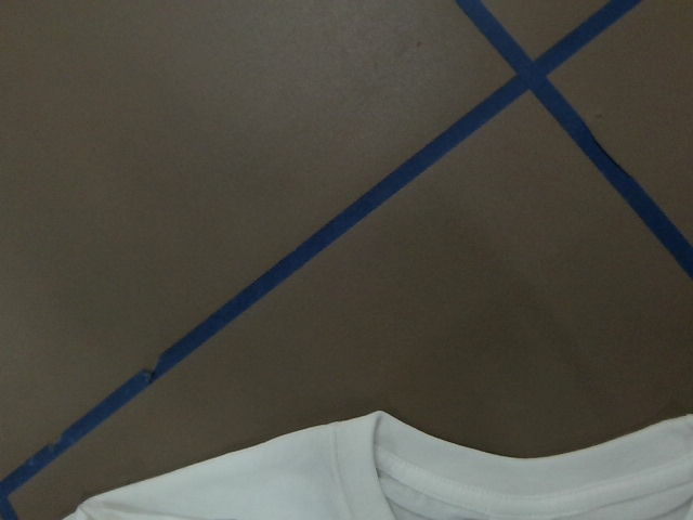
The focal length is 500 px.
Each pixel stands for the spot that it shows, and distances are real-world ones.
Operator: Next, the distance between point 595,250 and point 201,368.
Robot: Looks like 21.7 centimetres.
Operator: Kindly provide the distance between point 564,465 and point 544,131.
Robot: The distance is about 16.6 centimetres.
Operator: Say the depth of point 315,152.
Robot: It's roughly 27.7 centimetres from the lens.
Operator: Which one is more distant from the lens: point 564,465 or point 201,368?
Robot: My answer is point 201,368.
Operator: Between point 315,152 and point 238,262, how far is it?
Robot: Straight line: 7.5 centimetres.
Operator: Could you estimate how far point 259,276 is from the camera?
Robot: Around 27.7 centimetres.
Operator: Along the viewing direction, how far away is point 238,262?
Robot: I'd estimate 28.0 centimetres.
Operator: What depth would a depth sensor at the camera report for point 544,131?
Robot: Estimated at 25.7 centimetres.
